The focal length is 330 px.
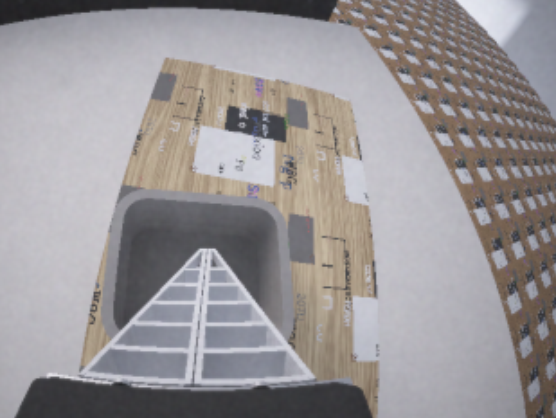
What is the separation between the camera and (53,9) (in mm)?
401

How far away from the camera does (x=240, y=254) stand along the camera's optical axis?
0.261 m

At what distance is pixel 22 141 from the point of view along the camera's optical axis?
243 mm

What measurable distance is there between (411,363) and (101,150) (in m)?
0.348

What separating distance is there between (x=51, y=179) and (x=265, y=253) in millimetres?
197

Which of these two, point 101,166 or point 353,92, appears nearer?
point 101,166

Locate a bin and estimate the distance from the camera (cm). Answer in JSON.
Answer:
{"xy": [186, 231], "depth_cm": 25.3}

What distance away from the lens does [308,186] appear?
318 mm

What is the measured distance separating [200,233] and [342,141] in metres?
0.197

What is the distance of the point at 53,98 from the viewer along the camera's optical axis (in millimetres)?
275

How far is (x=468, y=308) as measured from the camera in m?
0.319

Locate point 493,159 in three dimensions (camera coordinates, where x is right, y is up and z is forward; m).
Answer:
(1.433, 0.310, 1.839)

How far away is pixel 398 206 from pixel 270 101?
0.183 m

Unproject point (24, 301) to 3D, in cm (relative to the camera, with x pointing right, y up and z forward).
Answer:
(-18.8, -7.3, 18.8)

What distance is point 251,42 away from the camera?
409 mm

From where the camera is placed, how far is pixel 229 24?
1.370ft
